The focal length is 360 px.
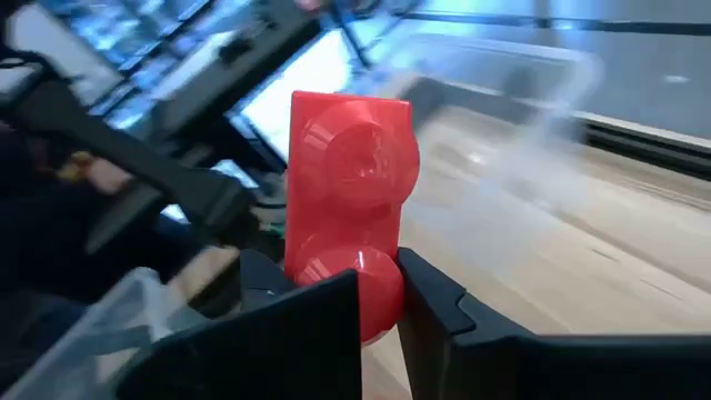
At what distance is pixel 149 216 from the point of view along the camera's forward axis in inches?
32.56

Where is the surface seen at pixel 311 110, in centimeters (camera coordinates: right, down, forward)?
(-1.2, -2.2, 8.7)

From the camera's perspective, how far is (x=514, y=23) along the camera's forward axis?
2.173m

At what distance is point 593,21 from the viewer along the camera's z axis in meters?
1.824

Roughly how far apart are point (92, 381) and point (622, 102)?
1817 millimetres

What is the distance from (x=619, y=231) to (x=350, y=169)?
348 millimetres

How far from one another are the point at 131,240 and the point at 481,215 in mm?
861

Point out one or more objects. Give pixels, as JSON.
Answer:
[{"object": "red block", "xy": [378, 291]}]

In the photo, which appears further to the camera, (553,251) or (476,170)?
(476,170)

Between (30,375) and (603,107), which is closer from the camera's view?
(30,375)

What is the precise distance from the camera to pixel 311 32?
0.799 m

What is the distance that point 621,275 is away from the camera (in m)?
0.308

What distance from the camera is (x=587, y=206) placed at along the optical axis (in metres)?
0.362

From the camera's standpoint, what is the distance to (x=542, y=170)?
12.44 inches

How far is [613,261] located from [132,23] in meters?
3.344

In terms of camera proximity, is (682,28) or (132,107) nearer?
(682,28)

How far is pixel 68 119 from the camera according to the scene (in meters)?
0.439

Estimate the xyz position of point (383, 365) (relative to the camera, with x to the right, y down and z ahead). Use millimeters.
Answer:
(22, 167, 366)
